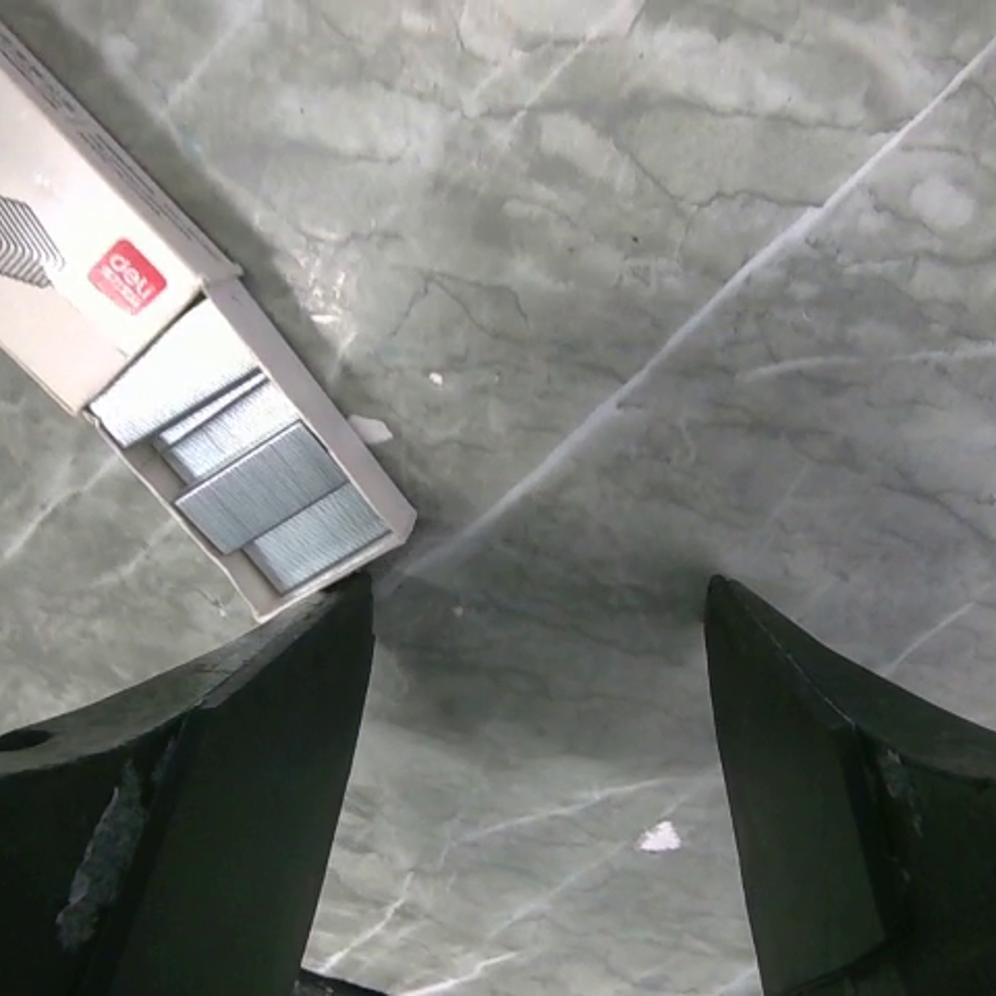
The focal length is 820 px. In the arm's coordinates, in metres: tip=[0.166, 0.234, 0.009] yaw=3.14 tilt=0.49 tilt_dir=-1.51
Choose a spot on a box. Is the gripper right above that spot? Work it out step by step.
Box: pixel (17, 206)
Spot straight below the gripper: (536, 590)
Offset right in the picture ≈ -0.068 m
Offset up in the picture ≈ 0.068 m
Picture right, in the arm's axes = (cos(yaw), sin(yaw)) = (cos(3.14), sin(3.14)) = (-1.000, 0.002)
Picture up, in the arm's axes = (-sin(yaw), cos(yaw)) = (-0.002, -1.000)
Move = offset right × picture right + offset up × picture up = -0.068 × (-1.000, 0.002) + 0.068 × (-0.002, -1.000) = (0.068, -0.068) m
Target = tip + move = (0.166, 0.234) + (0.068, -0.068) = (0.234, 0.166) m
Length of the move = √(0.068² + (-0.068)²) = 0.096 m
Lined up (within 0.02 m)? 0.096 ≥ 0.02, so no
